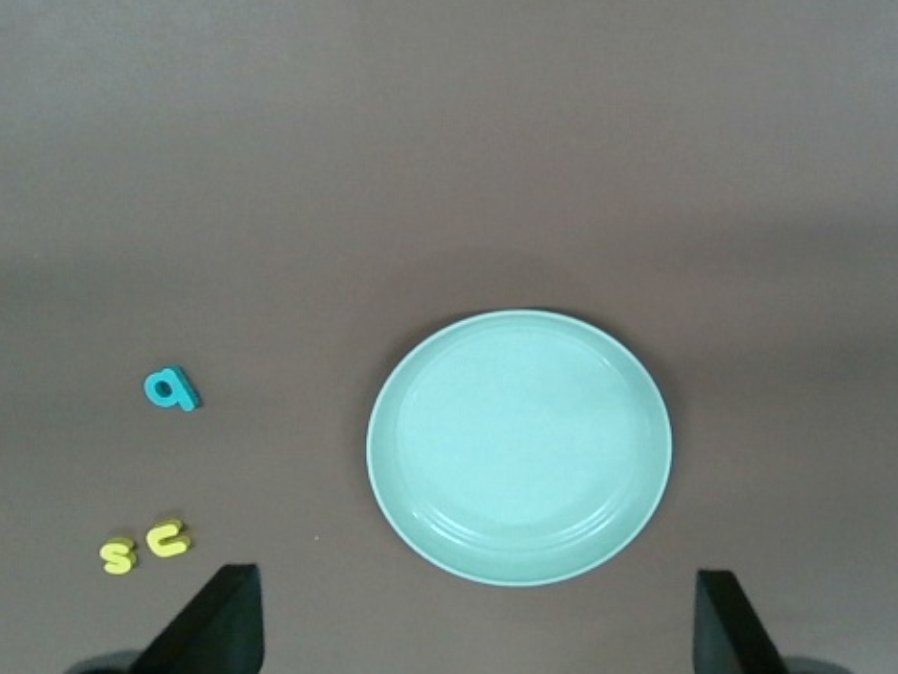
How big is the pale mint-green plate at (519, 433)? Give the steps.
Physical size: about 19.7 cm
Edge pixels: (367, 447), (670, 447)
Apparent size = 670 - 367 = 303 px
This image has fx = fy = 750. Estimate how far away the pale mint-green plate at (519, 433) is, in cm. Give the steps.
Depth = focal length * physical size / apparent size = 750 * 19.7 / 303 = 48.8 cm
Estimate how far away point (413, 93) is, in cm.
43.7
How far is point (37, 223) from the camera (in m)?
0.451
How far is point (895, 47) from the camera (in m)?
0.439
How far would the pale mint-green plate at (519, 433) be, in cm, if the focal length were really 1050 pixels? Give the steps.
Depth = focal length * physical size / apparent size = 1050 * 19.7 / 303 = 68.3 cm
